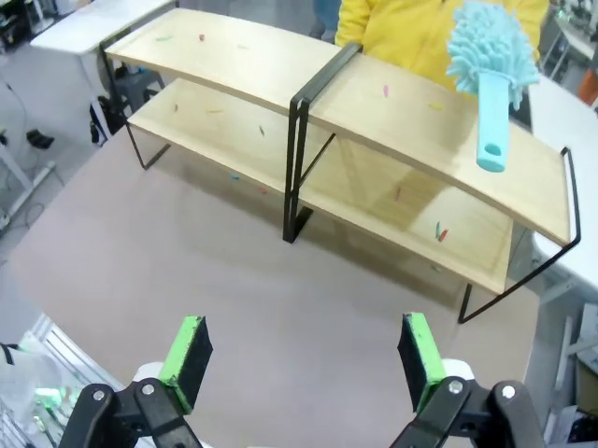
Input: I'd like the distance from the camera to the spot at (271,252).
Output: Depth: 68.7 cm.
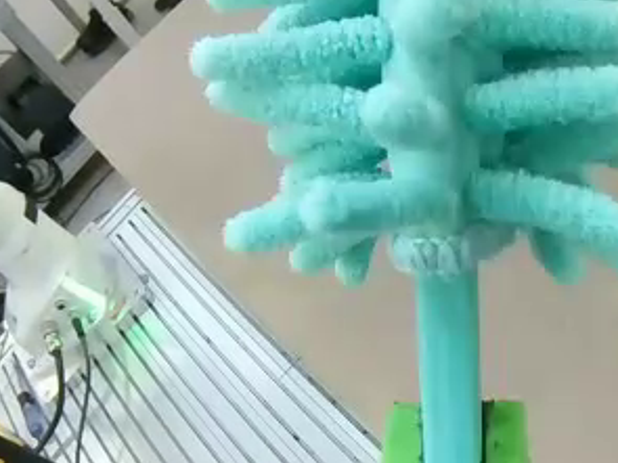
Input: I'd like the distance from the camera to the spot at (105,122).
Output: Depth: 117.2 cm.
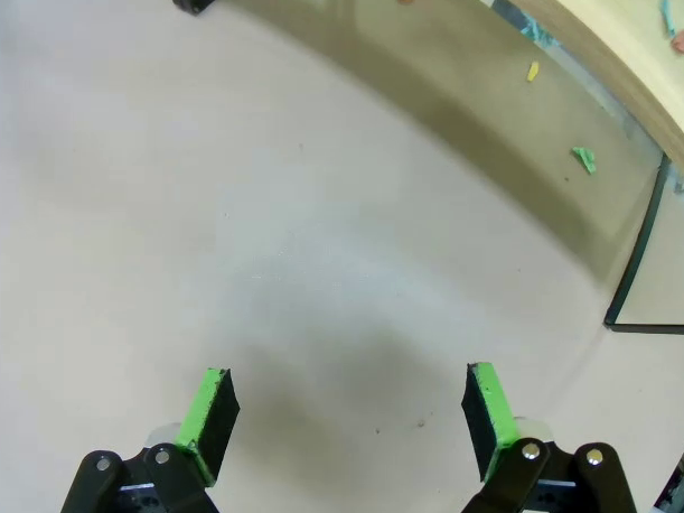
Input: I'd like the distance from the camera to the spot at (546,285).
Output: Depth: 26.4 cm.
